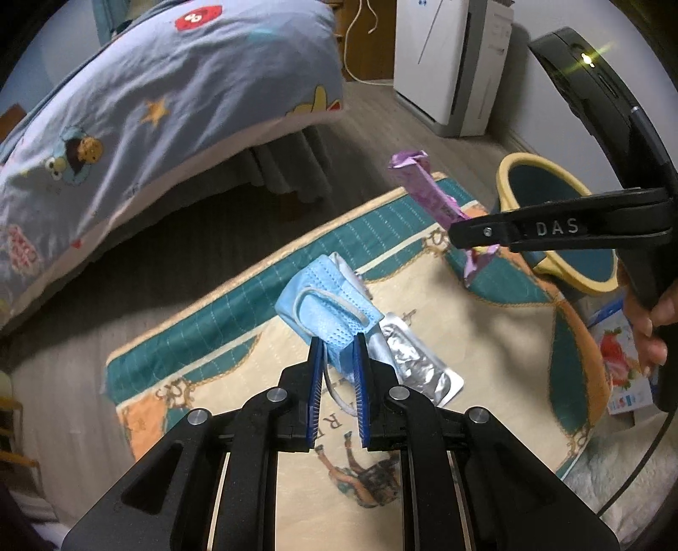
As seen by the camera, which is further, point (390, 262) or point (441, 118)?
point (441, 118)

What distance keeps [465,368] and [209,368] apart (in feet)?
0.785

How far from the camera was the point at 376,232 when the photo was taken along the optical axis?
278 millimetres

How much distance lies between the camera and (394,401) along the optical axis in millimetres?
72

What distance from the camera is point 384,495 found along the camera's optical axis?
0.528ft

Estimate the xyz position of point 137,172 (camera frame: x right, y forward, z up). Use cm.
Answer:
(-31.5, 28.9, 16.8)

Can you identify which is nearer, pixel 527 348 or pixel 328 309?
pixel 328 309

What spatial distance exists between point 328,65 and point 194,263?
1.662 feet

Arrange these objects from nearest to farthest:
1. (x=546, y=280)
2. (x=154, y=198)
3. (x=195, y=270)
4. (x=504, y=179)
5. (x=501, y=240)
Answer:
(x=501, y=240), (x=546, y=280), (x=504, y=179), (x=154, y=198), (x=195, y=270)

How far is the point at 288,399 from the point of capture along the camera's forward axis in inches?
2.91

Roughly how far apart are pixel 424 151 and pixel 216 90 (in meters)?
0.663

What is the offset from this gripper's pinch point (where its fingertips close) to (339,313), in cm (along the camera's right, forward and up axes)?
(0.0, 0.9, 1.7)

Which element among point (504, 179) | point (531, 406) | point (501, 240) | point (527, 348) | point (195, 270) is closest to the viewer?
point (501, 240)

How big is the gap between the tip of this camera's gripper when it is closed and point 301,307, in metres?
0.030

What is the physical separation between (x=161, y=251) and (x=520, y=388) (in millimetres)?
779

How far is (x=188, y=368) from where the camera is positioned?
215mm

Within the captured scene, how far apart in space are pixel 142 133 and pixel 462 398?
517 millimetres

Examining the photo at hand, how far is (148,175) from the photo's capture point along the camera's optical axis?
0.297 metres

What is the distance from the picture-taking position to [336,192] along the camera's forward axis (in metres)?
0.638

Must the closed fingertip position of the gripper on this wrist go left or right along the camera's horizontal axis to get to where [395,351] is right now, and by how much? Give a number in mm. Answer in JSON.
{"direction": "right", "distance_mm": 48}

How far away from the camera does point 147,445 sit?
0.567 ft

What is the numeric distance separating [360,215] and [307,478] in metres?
0.271

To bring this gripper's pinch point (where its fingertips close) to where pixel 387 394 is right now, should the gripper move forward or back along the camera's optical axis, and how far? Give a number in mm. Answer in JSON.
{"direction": "back", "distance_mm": 54}

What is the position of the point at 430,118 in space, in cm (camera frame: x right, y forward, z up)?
(33.2, 77.5, 59.0)

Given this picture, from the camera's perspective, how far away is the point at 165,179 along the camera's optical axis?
12.42 inches

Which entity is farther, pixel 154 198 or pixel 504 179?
pixel 154 198

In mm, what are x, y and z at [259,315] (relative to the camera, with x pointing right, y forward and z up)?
(-76, 239, -33)
